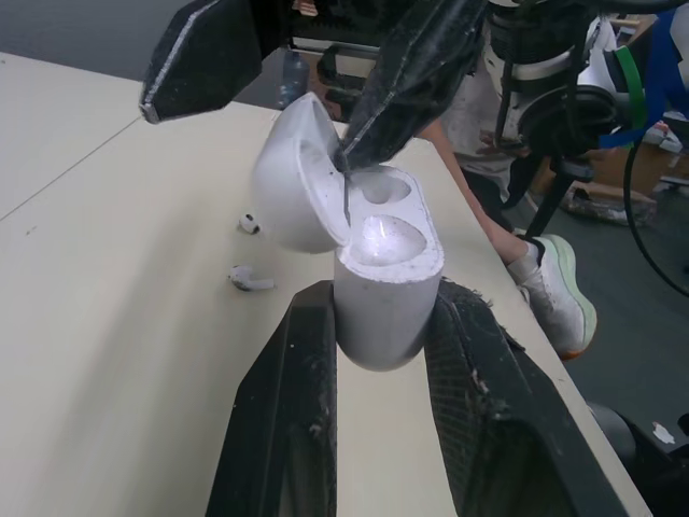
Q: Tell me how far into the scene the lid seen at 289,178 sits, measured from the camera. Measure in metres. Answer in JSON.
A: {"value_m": 0.071}
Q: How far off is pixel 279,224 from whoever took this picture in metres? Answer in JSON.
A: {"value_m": 0.075}
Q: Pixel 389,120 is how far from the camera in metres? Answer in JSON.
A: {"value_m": 0.090}
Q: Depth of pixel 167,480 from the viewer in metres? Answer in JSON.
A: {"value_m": 0.175}
